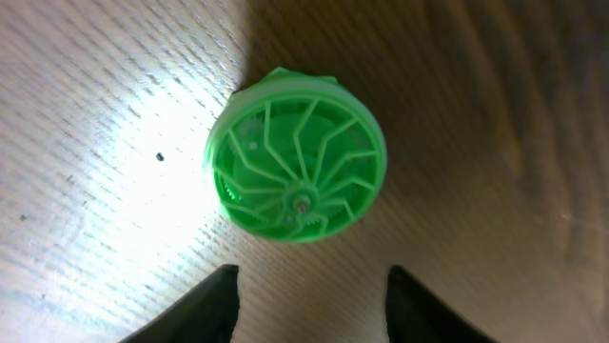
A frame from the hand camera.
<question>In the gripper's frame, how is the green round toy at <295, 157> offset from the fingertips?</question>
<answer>Left by 0.2 cm / up by 3.9 cm / forward by 0.6 cm</answer>
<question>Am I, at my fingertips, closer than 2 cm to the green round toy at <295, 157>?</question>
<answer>No</answer>
